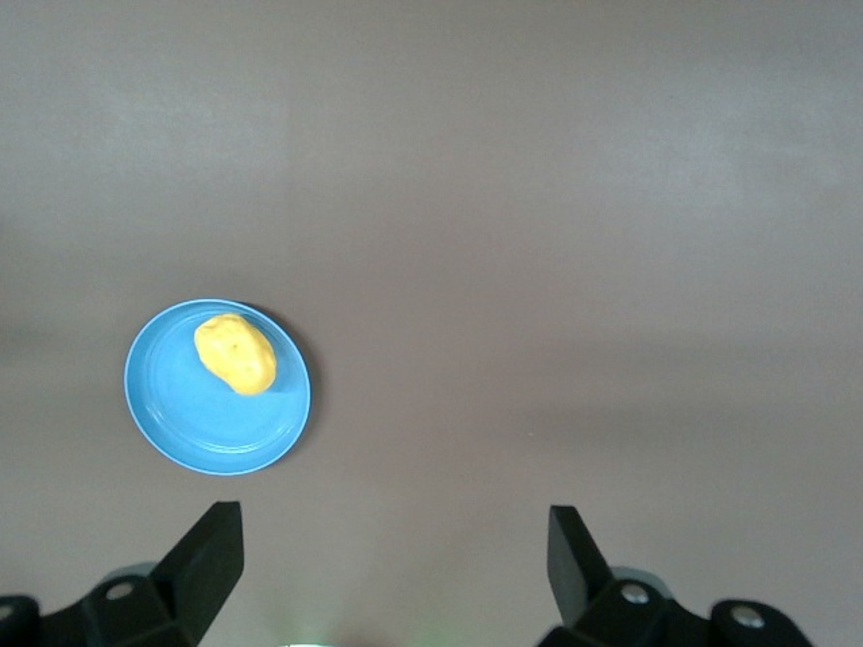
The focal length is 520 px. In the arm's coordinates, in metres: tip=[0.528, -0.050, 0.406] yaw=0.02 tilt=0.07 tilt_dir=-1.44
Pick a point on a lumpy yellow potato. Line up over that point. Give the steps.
Lumpy yellow potato: pixel (235, 351)
Where the gripper would land: (417, 310)
Error right in the image ≈ -0.181 m
Error up in the image ≈ -0.030 m
Image right, in the arm's axes = (cos(yaw), sin(yaw)) = (cos(0.02), sin(0.02)) = (1.000, 0.020)
Image up, in the arm's axes = (-sin(yaw), cos(yaw)) = (-0.020, 1.000)
Move = error right × image right + error up × image up = -0.181 × (1.000, 0.020) + (-0.030) × (-0.020, 1.000) = (-0.180, -0.034) m
Target = tip + move = (0.528, -0.050) + (-0.180, -0.034) = (0.348, -0.084) m
Distance to move = √((-0.180)² + (-0.034)²) = 0.183 m
Lined up before the move (within 0.02 m)? 0.183 ≥ 0.02, so no
